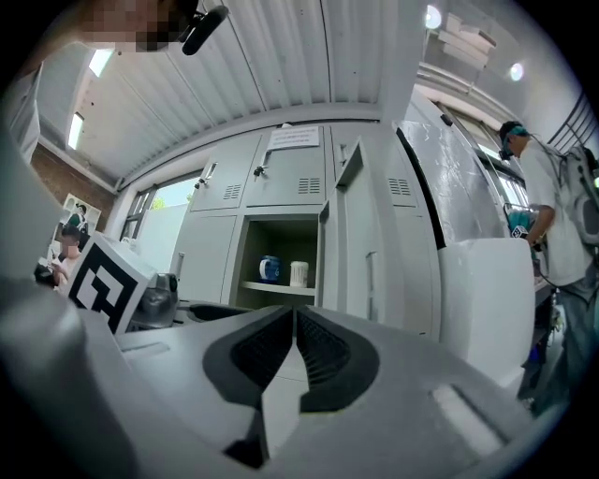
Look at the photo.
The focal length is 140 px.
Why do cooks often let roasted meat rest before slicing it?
So it keeps more of its juices
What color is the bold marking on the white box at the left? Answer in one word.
Black
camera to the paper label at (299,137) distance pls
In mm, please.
517 mm
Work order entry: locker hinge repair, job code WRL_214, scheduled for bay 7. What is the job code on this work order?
WRL_214
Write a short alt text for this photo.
A wide-angle view from a gripper facing grey metal lockers, with one compartment open to show two cups.
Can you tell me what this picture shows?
A gripper with dark jaws points toward a bank of grey lockers in a bright room, with a blue cup and a white cup on a shelf inside and people off to the sides.
